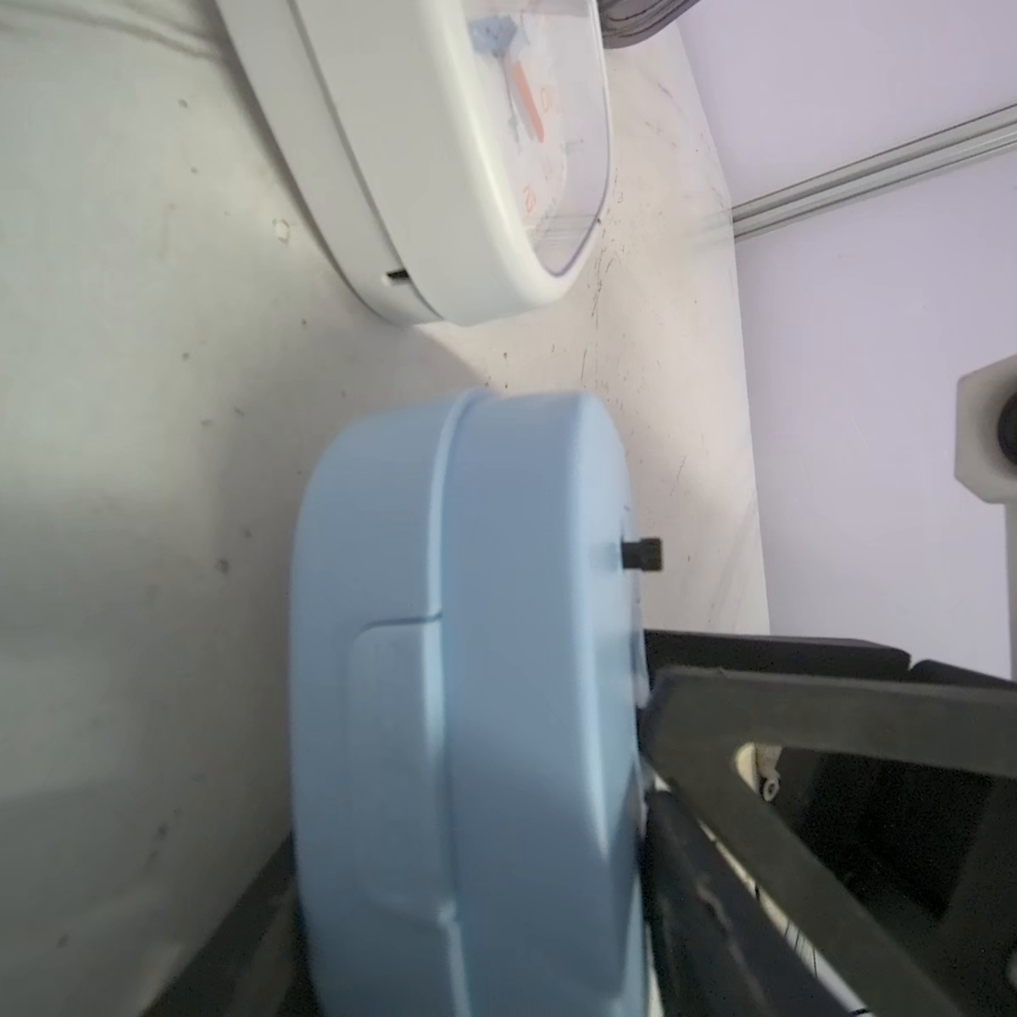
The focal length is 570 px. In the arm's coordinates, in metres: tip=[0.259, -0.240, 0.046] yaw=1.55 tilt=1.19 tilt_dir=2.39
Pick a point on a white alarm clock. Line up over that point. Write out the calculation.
White alarm clock: pixel (434, 108)
Where the gripper would land: (370, 807)
Offset right in the image ≈ -0.039 m (measured in the arm's xy plane; from this camera angle, the point appears right of the landing spot)
Offset up in the image ≈ 0.098 m
Image right, in the arm's axes = (cos(yaw), sin(yaw)) = (cos(1.55), sin(1.55)) = (0.021, 1.000)
Image up, in the arm's axes = (-sin(yaw), cos(yaw)) = (-1.000, 0.021)
Move = offset right × image right + offset up × image up = -0.039 × (0.021, 1.000) + 0.098 × (-1.000, 0.021) = (-0.099, -0.037) m
Target = tip + move = (0.259, -0.240) + (-0.099, -0.037) = (0.160, -0.277) m
Length of the move = √((-0.099)² + (-0.037)²) = 0.106 m
Lined up already (within 0.02 m)? 0.106 ≥ 0.02, so no
